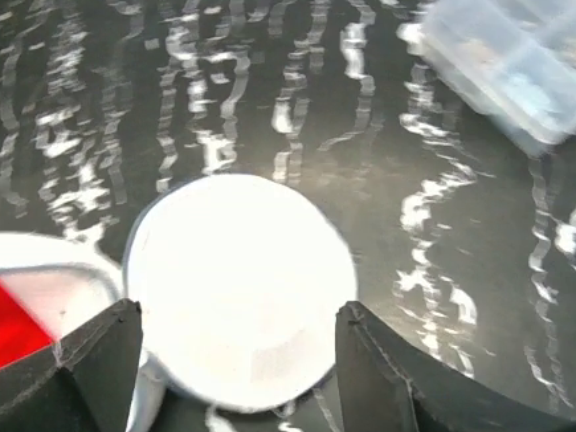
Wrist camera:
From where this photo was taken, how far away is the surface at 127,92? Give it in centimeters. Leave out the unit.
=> 47.1
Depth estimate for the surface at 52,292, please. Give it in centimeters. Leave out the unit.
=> 32.7
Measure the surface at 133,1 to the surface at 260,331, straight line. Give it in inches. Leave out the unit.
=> 12.4
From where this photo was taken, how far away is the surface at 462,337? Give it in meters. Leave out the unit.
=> 0.391
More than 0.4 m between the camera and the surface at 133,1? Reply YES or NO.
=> YES
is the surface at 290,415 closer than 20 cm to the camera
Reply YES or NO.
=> NO
